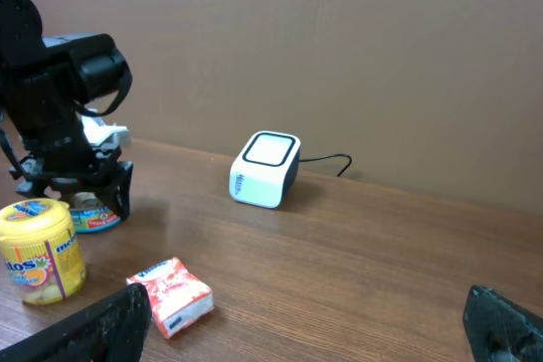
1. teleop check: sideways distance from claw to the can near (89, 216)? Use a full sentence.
Centering the tool tip on the can near (89, 216) calls for a sideways translation of 278 mm left.
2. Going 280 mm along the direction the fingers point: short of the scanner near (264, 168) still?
Yes.
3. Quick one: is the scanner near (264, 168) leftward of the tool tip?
Yes.
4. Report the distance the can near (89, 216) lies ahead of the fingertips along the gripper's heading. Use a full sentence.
The approach-axis offset between the TCP and the can near (89, 216) is 280 mm.
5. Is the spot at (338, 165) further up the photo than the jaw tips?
Yes.
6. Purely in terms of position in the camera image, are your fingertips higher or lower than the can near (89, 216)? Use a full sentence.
The fingertips are lower in the camera image.
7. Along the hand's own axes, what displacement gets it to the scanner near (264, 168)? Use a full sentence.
It's 69 mm left, 122 mm down and 394 mm forward in the gripper's frame.
